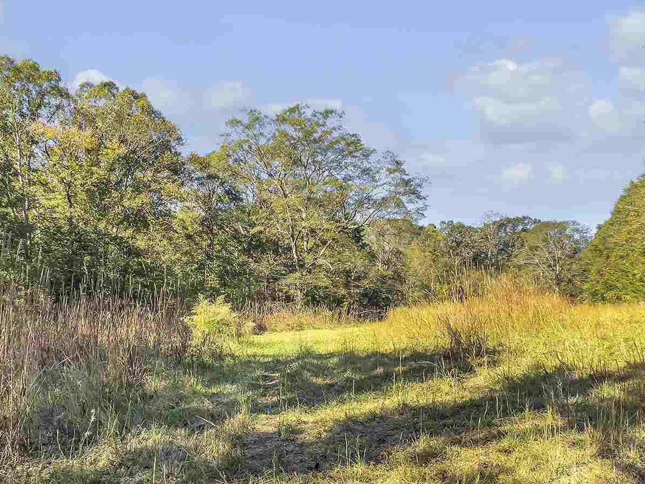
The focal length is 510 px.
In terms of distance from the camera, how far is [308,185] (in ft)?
78.1

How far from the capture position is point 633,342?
6.60 m

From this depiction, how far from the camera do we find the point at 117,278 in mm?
8186

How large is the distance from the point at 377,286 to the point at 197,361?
53.0ft

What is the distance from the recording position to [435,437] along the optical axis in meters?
3.94

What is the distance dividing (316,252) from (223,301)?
374 inches

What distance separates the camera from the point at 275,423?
15.2 ft

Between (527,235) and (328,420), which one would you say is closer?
(328,420)

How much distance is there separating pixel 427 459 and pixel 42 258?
6.03 m

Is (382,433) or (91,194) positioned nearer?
(382,433)

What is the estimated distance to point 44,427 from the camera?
4.28m

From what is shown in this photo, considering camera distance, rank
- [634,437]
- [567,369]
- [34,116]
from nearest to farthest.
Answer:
[634,437] < [567,369] < [34,116]

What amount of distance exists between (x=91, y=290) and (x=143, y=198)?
514 inches

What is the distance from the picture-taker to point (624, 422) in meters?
3.81

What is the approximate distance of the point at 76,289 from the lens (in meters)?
7.82

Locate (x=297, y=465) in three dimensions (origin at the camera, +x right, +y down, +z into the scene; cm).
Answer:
(-20, 168, 354)

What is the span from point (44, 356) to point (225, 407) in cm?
208

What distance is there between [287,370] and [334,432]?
129 inches

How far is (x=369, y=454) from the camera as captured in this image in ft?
12.1

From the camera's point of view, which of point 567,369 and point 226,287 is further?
point 226,287

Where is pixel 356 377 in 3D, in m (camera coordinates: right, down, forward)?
(0.41, 1.82, 6.36)

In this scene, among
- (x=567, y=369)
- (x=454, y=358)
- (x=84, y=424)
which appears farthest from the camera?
(x=454, y=358)

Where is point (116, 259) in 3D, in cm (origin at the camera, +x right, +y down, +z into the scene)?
(-371, 46, 904)
